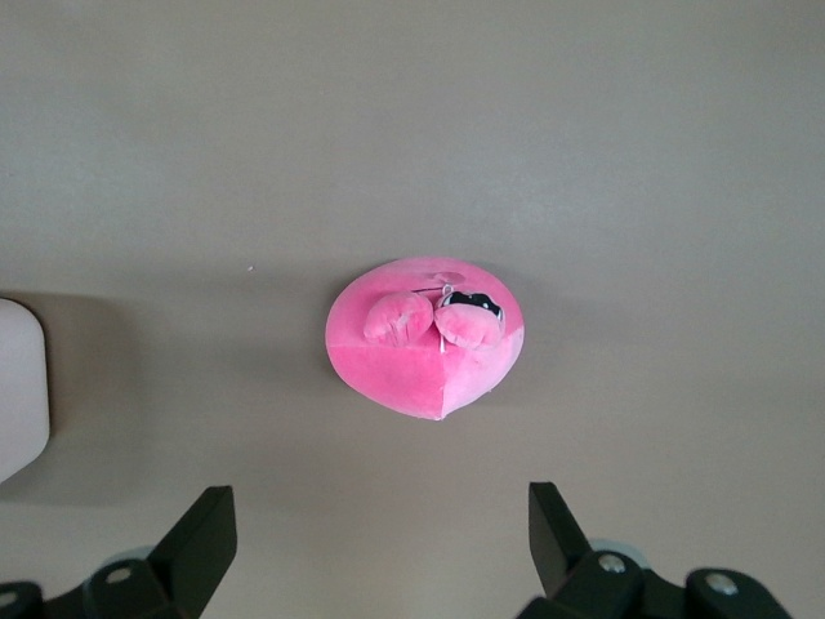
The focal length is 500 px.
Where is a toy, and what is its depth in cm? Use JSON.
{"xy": [426, 332], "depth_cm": 39.9}
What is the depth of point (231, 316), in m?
0.558
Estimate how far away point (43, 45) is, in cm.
51.6
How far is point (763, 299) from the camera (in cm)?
53.9
